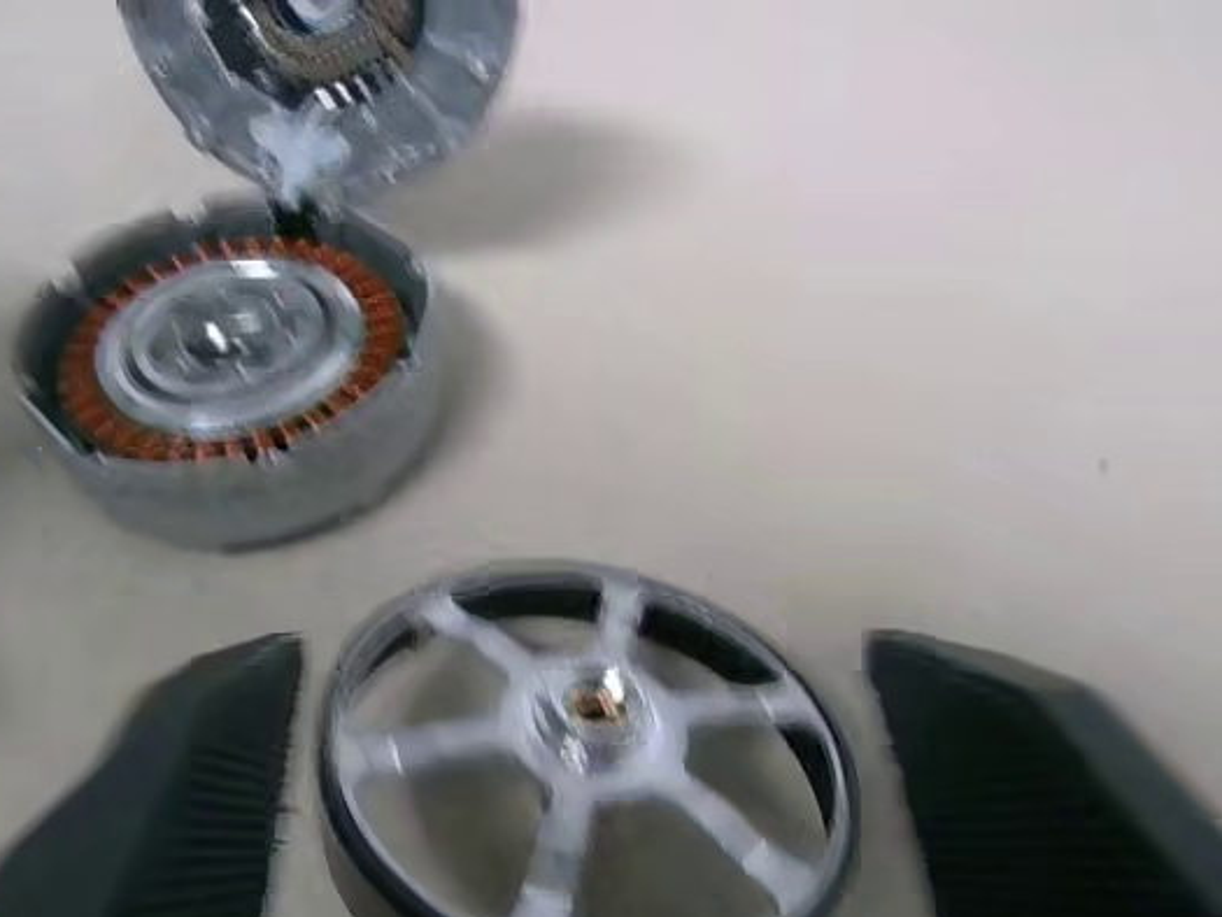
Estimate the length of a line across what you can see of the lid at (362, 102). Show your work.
Physical size ≈ 7.6 cm
Edges: (168, 102), (487, 102)
Size in the image = 487 - 168 = 319 px
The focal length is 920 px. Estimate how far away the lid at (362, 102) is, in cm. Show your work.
Depth = focal length * physical size / size in the image = 920 * 7.6 / 319 = 21.9 cm
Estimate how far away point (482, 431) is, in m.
0.205
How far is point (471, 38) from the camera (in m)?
0.201
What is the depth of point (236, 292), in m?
0.205
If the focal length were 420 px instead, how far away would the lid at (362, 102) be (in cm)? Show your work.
Depth = focal length * physical size / size in the image = 420 * 7.6 / 319 = 10.0 cm
